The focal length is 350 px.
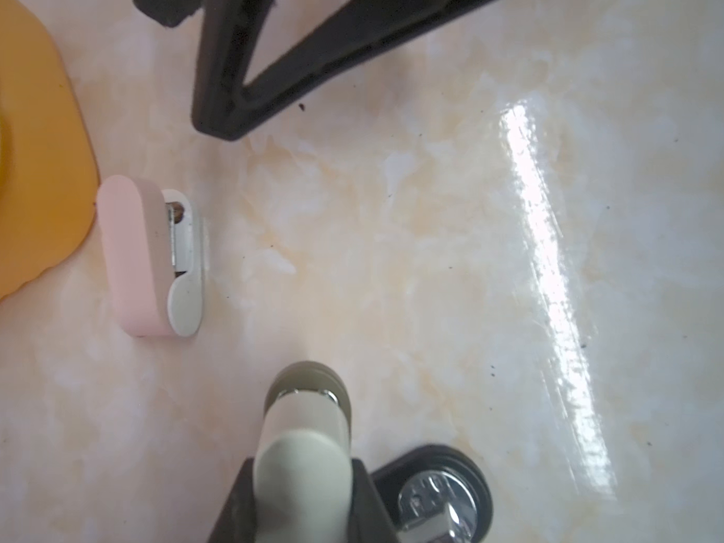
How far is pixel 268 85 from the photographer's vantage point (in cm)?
9.0

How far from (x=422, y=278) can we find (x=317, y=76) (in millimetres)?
87

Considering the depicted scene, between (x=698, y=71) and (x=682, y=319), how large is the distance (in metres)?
0.084

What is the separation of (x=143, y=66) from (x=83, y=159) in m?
0.057

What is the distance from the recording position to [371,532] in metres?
0.068

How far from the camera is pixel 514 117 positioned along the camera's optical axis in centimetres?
15.6

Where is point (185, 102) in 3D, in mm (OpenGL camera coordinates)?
(-90, 81, -167)

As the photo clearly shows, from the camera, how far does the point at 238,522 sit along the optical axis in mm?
66

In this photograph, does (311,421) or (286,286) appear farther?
(286,286)

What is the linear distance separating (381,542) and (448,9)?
0.109 meters

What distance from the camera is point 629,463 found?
0.146 metres

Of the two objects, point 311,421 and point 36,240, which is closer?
point 311,421

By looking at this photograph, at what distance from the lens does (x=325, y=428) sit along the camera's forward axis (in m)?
0.076

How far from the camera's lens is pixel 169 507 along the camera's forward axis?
0.156 metres

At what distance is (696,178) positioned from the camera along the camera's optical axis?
0.493 ft

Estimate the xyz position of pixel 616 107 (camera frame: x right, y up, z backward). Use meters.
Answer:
(0.094, 0.058, -0.153)

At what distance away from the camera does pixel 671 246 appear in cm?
15.0

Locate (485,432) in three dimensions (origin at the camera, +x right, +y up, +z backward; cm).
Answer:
(4.7, -6.0, -15.0)

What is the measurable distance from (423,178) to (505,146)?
0.108 ft

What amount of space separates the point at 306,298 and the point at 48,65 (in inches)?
6.67

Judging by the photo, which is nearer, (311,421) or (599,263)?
(311,421)
